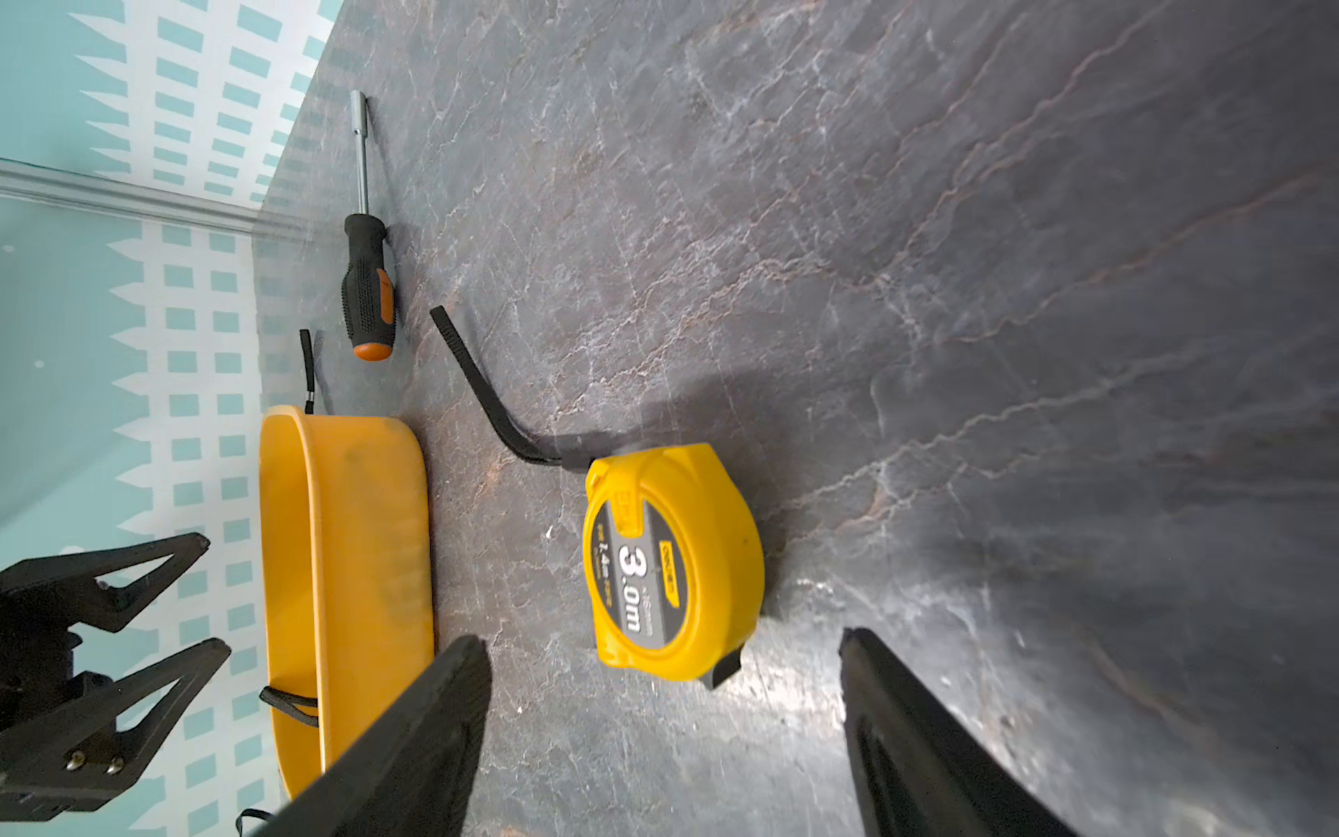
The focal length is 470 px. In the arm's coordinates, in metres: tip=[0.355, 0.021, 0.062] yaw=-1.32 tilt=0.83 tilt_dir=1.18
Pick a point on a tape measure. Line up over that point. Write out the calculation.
Tape measure: pixel (675, 566)
Going straight down, the gripper lands at: (746, 618)
Gap right in the picture ~ -0.016 m
Gap up in the picture ~ 0.011 m
Picture right, in the arm's axes = (cos(yaw), sin(yaw)) = (cos(-1.32), sin(-1.32)) = (0.248, -0.969)
Picture up, in the arm's axes = (-sin(yaw), cos(yaw)) = (0.969, 0.248)
Move = gap right * picture right + gap up * picture up = -0.016 * (0.248, -0.969) + 0.011 * (0.969, 0.248) = (0.007, 0.018) m
Target = tip + move = (0.355, 0.021) + (0.007, 0.018) = (0.362, 0.039) m
Distance to move = sqrt(0.007**2 + 0.018**2) = 0.019 m
Lined up before moving (within 0.02 m)? 0.019 < 0.02, so yes
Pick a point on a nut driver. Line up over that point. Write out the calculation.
Nut driver: pixel (368, 289)
Going straight down, the gripper lands at: (746, 618)
Gap right in the picture ~ -0.290 m
Gap up in the picture ~ 0.120 m
Picture right, in the arm's axes = (cos(yaw), sin(yaw)) = (cos(-1.32), sin(-1.32)) = (0.248, -0.969)
Picture up, in the arm's axes = (-sin(yaw), cos(yaw)) = (0.969, 0.248)
Move = gap right * picture right + gap up * picture up = -0.290 * (0.248, -0.969) + 0.120 * (0.969, 0.248) = (0.044, 0.311) m
Target = tip + move = (0.355, 0.021) + (0.044, 0.311) = (0.399, 0.332) m
Distance to move = sqrt(0.044**2 + 0.311**2) = 0.314 m
Lined up before moving (within 0.02 m)? 0.314 >= 0.02, so no
